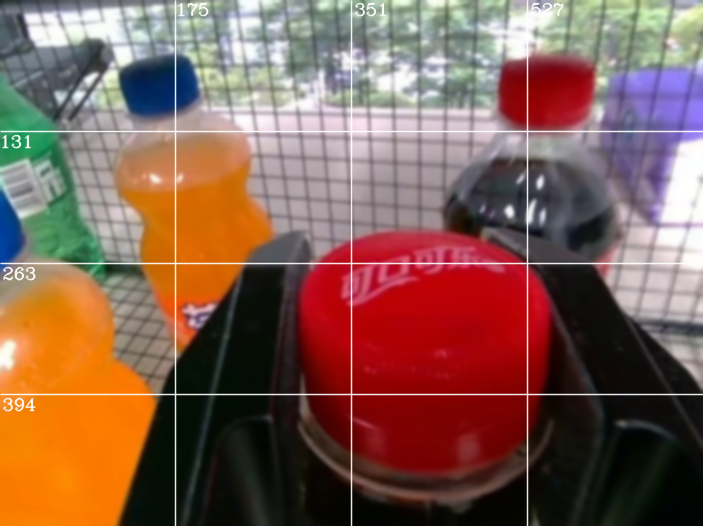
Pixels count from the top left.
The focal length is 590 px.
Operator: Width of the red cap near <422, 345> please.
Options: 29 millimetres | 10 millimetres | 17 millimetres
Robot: 29 millimetres
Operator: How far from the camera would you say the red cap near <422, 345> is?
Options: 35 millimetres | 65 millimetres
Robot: 65 millimetres
